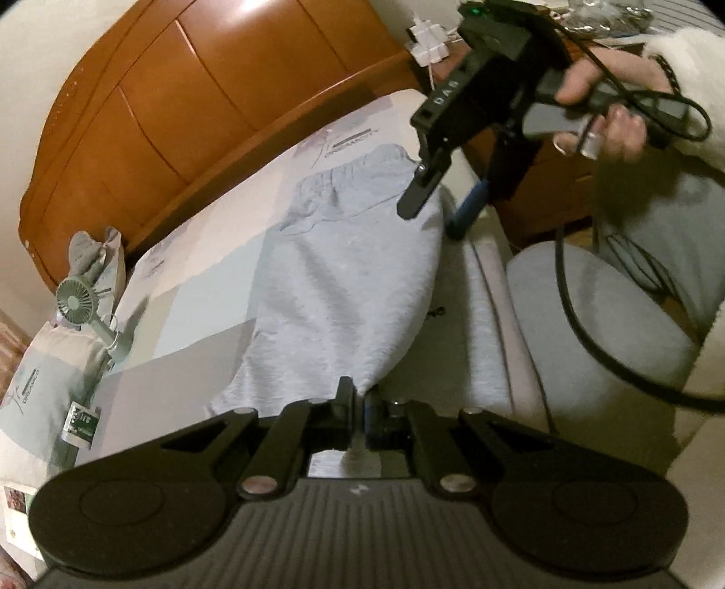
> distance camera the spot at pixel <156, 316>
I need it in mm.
About 563 mm
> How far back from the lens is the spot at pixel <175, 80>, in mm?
About 572 mm
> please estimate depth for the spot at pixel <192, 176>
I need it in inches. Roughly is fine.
About 30 in
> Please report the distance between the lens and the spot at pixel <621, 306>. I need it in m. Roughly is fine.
About 0.18 m
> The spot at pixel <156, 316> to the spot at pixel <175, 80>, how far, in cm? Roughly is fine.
About 55 cm
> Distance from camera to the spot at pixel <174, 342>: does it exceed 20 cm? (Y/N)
Y
